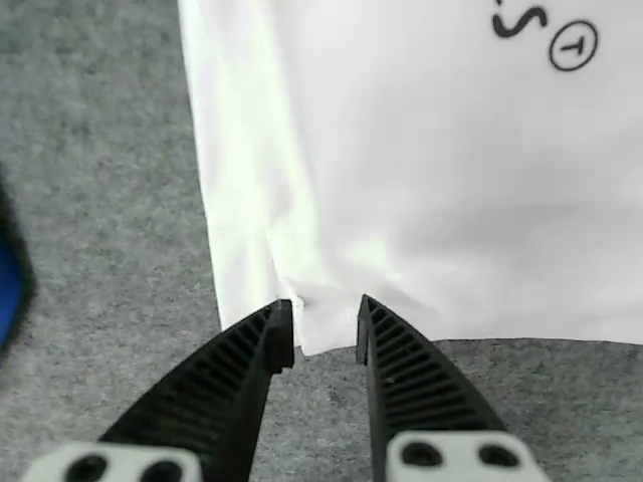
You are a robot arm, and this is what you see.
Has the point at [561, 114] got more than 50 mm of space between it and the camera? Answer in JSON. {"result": true}
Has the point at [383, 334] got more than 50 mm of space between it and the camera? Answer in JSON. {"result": true}
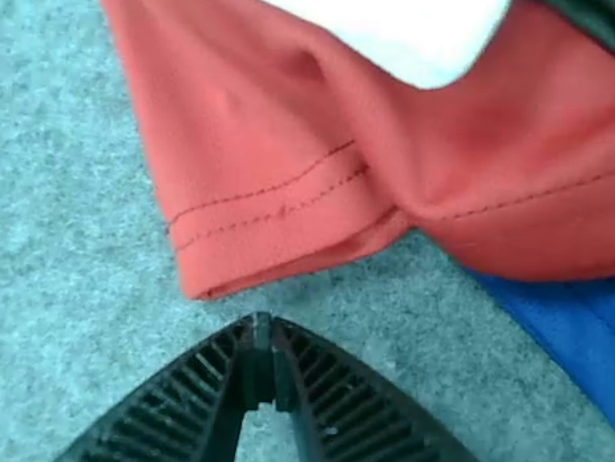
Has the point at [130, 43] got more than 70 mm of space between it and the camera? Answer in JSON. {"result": true}
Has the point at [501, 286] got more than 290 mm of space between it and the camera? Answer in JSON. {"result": false}
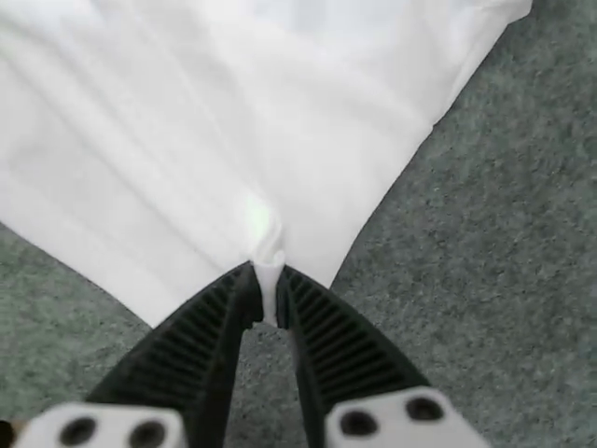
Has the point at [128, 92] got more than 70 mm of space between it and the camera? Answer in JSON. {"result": true}
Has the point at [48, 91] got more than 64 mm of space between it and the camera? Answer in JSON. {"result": true}
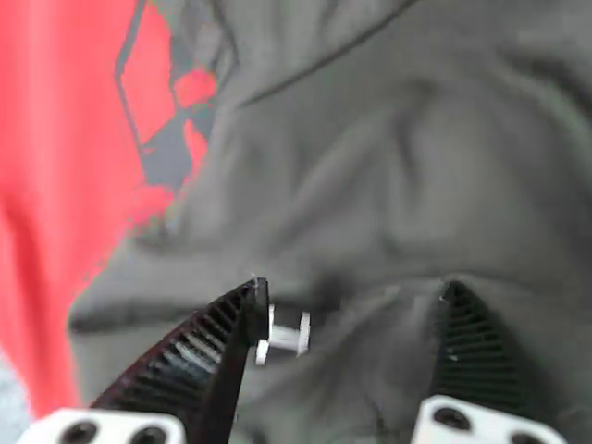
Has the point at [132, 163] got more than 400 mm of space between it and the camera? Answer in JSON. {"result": false}
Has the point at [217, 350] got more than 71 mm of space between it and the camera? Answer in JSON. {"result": true}
